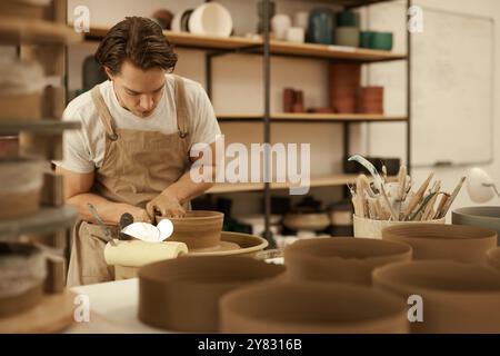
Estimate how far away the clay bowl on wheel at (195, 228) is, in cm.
166.4
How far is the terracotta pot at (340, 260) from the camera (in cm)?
113.1
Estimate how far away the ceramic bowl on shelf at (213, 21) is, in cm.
364.1
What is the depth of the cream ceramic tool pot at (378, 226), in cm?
156.3
